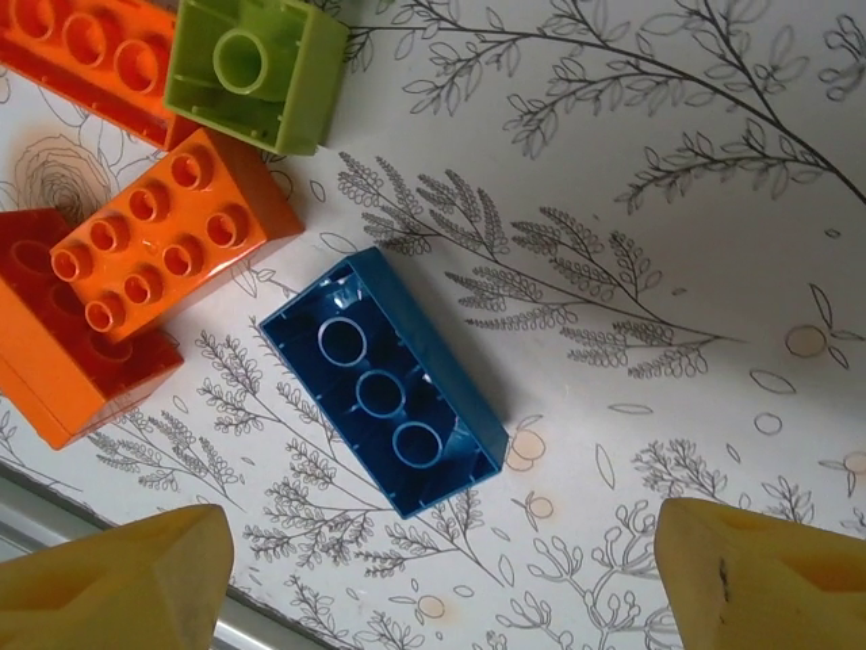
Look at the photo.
Rotate the picture 270 degrees clockwise. Does the blue brick @ (353, 337) end up below or above the orange lego @ (209, 203)? Answer: Above
With left and right reversed by mistake, which of the blue brick @ (353, 337) or the orange lego @ (209, 203) would be picked as 'the one on the right'? Answer: The orange lego
